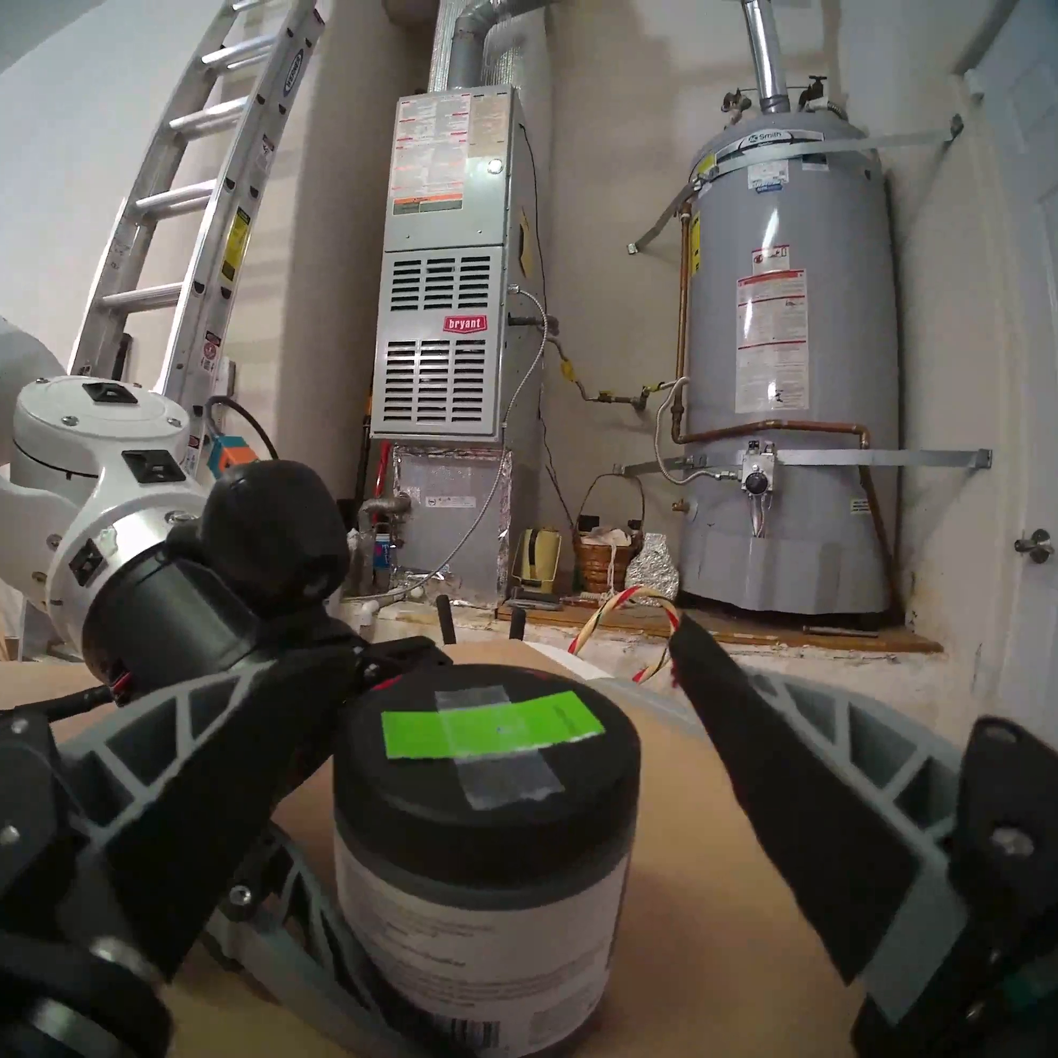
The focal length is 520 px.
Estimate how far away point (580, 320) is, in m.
1.972
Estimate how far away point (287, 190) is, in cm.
139.2
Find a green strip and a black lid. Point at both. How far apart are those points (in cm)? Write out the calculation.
Green strip: pixel (556, 718), depth ≈ 12.0 cm
Black lid: pixel (405, 810), depth ≈ 8.7 cm
Gap in the image plane ≈ 3.0 cm
Depth gap = 12.0 − 8.7 = 3.3 cm
Total distance = √(gap in the image plane² + depth gap²) = √(3.0² + 3.3²) = 4.5 cm
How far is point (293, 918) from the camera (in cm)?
10.6
